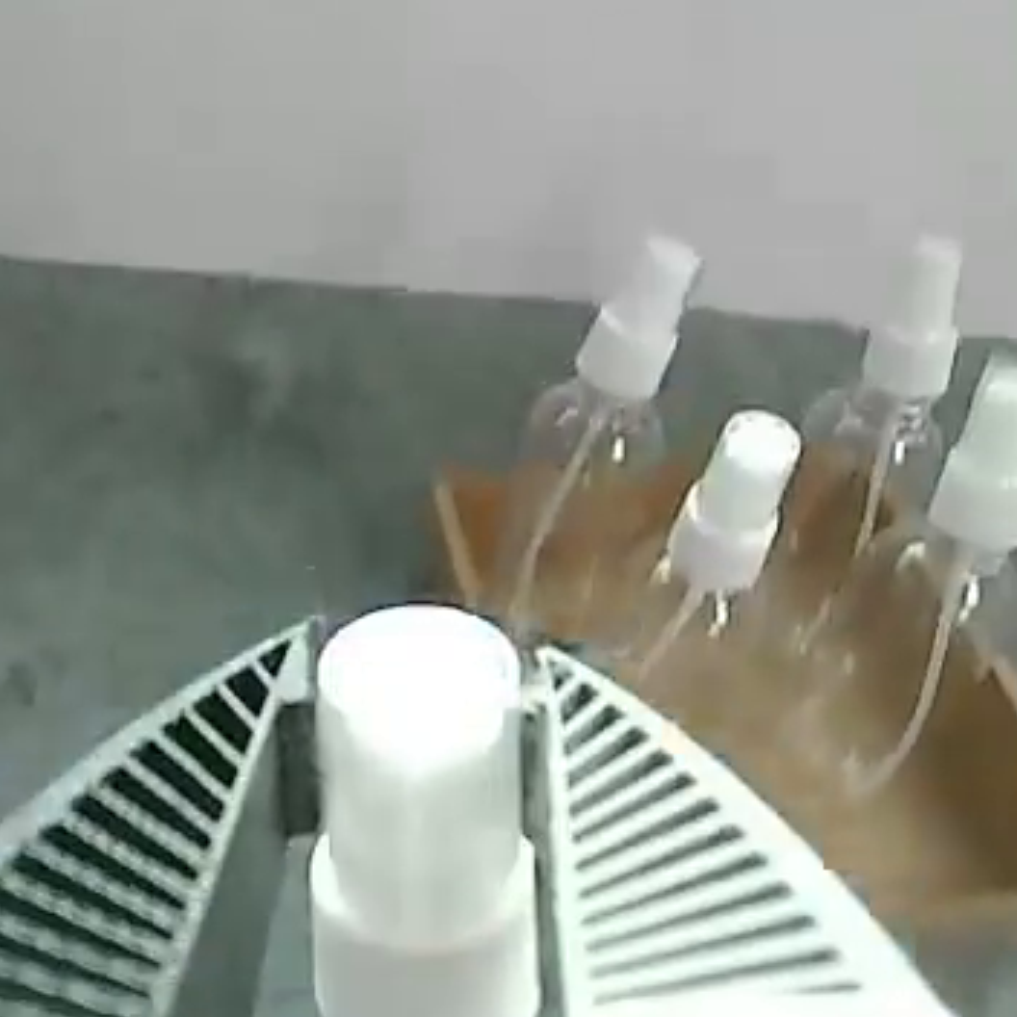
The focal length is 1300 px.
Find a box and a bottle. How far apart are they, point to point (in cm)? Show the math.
Box: pixel (980, 839), depth ~ 38.0 cm
Bottle: pixel (596, 446), depth ~ 35.7 cm
Offset across the image ~ 16.2 cm
Depth offset = 38.0 - 35.7 = 2.3 cm
Total distance = sqrt(offset across the image**2 + depth offset**2) = sqrt(16.2**2 + 2.3**2) = 16.4 cm
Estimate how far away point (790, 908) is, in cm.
9.0
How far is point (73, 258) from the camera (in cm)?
52.8
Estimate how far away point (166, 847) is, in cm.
10.1
